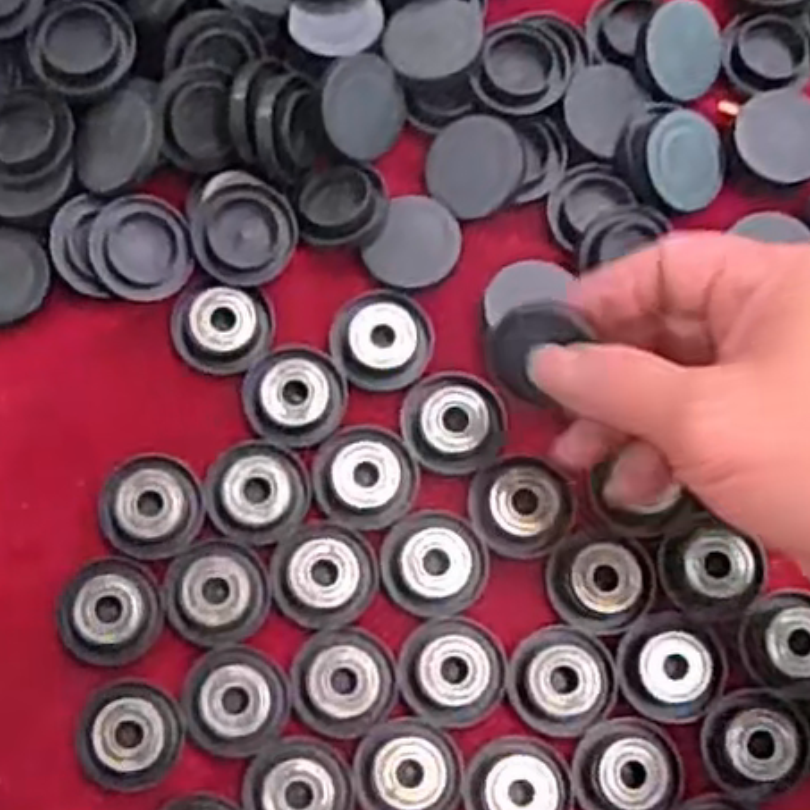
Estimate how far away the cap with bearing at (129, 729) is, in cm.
34.6
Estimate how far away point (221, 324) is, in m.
0.37
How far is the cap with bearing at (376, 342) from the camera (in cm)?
37.0
